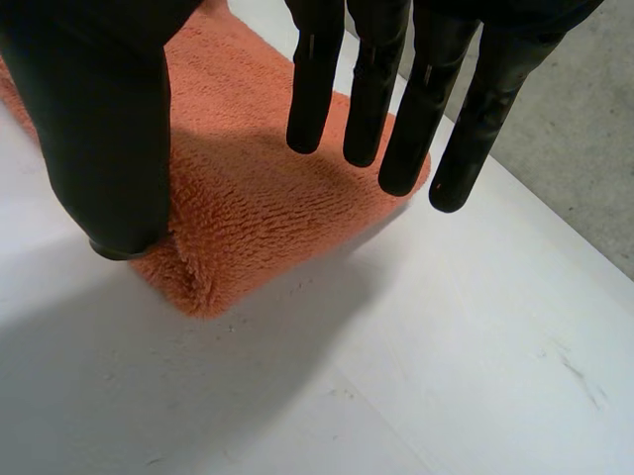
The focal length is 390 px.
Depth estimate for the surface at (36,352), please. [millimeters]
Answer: around 102 mm
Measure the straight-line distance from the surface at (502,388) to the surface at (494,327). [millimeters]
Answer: around 45 mm
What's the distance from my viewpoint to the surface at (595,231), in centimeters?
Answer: around 55.3 cm
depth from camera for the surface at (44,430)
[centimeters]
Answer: around 9.2 cm
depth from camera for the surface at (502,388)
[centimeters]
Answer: around 19.9 cm
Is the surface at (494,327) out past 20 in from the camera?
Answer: no
